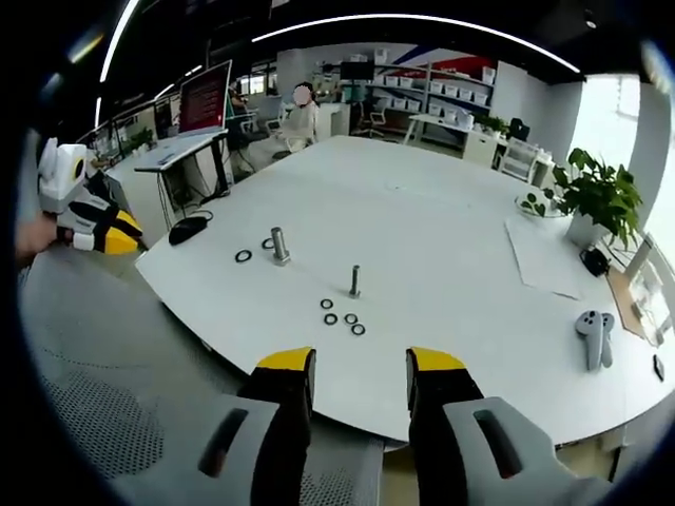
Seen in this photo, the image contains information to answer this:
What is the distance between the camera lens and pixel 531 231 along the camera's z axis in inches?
20.17

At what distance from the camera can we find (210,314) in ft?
0.938

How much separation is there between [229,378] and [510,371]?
389 millimetres

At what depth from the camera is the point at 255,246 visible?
41.2 centimetres

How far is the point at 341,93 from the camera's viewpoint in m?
4.014

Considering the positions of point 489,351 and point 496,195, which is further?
point 496,195

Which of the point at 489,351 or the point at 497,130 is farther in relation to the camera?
the point at 497,130

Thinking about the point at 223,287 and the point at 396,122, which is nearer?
the point at 223,287

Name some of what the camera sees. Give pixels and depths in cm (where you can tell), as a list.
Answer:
- potted plant [597, 195]
- thin threaded stud [354, 279]: 30.9 cm
- thicker metal post [280, 246]: 35.8 cm

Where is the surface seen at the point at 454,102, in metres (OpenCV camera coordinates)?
(2.523, -3.673, 4.117)

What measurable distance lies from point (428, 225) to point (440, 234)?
4.1 cm

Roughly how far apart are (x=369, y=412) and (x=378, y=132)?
561.5 centimetres

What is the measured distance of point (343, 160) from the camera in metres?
0.810

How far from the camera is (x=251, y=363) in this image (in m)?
0.239

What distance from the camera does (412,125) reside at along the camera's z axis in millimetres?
2931

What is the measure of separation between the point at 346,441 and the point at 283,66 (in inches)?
247.20

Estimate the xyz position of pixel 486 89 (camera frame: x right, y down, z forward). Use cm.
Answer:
(325.5, -392.5, 348.9)

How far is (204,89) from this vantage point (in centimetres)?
49.3
